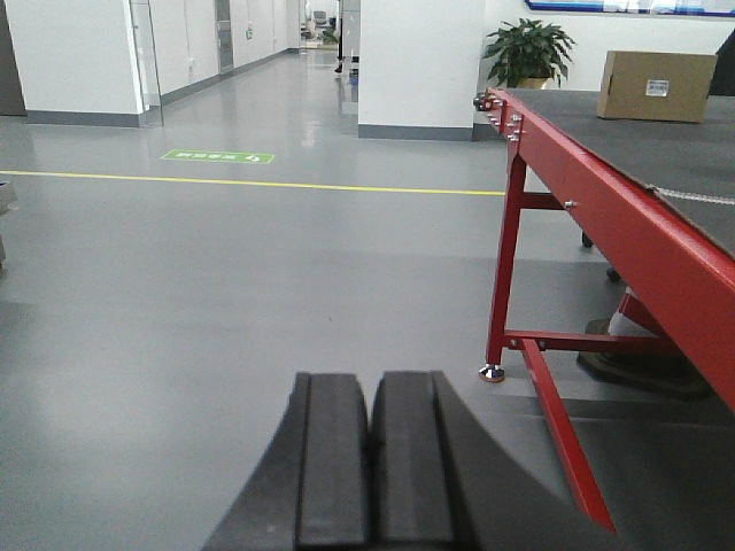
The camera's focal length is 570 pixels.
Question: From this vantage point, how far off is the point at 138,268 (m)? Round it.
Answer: 2.2 metres

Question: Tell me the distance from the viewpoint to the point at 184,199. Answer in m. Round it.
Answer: 3.0 metres

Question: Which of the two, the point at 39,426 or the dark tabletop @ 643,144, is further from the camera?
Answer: the point at 39,426

